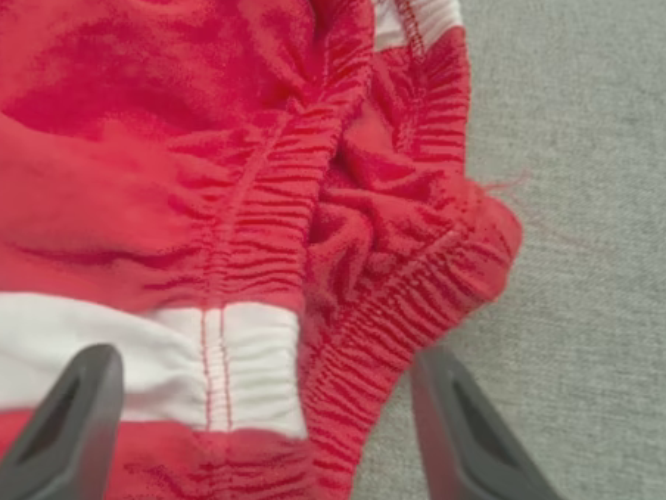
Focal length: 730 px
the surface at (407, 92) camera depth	8 in
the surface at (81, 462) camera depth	3 in
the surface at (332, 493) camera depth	5 in
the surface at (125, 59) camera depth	7 in
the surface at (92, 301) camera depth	5 in
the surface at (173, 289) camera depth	5 in
